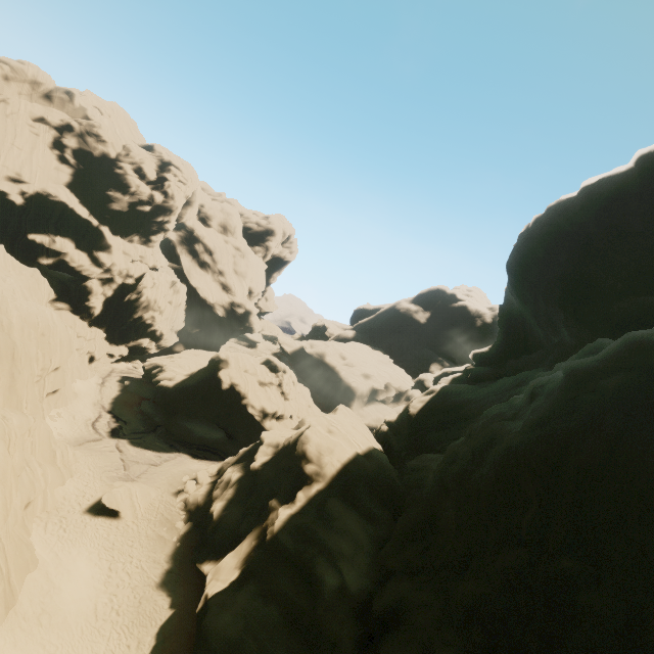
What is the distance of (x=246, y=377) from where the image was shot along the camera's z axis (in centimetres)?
4312

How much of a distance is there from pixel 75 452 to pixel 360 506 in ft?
86.4

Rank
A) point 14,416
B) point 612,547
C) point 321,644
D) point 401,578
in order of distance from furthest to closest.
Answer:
1. point 14,416
2. point 401,578
3. point 321,644
4. point 612,547

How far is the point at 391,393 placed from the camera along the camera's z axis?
77625mm

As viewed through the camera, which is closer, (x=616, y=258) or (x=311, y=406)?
(x=616, y=258)

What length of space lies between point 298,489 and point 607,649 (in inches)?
729

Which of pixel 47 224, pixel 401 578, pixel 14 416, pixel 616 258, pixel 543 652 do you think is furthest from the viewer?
pixel 47 224

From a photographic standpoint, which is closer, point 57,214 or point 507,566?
point 507,566

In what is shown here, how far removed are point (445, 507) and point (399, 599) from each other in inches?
219

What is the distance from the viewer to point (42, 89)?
51.7 m

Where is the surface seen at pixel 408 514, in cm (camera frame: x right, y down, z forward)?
(555, 1282, 2236)

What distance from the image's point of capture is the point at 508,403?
19.4m

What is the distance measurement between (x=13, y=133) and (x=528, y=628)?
7274 centimetres

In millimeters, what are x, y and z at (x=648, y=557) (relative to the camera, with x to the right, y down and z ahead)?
(10627, 7619, 10812)

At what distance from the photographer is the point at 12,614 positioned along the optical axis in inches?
646

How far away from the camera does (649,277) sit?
27.2m

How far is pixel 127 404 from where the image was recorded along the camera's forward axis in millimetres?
43438

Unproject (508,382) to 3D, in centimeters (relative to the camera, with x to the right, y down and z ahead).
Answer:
(1896, 582, 3419)

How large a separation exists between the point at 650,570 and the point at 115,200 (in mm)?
67694

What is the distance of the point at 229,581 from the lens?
772 inches

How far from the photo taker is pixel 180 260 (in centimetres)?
7744

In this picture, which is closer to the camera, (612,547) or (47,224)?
(612,547)

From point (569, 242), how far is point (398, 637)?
35492 millimetres
